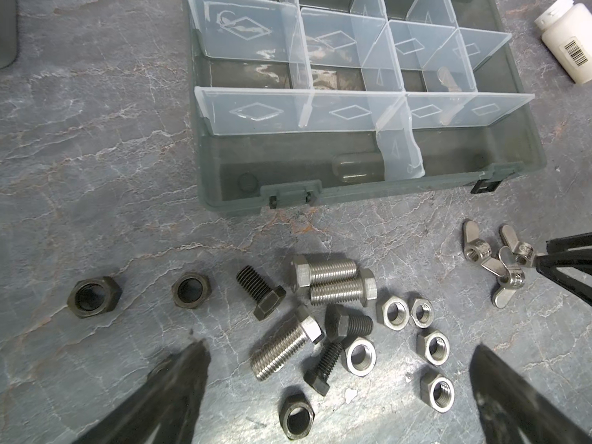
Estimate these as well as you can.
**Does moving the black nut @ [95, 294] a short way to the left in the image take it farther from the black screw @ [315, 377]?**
yes

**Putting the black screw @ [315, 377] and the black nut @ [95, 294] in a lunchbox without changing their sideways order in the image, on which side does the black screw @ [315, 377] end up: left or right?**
right

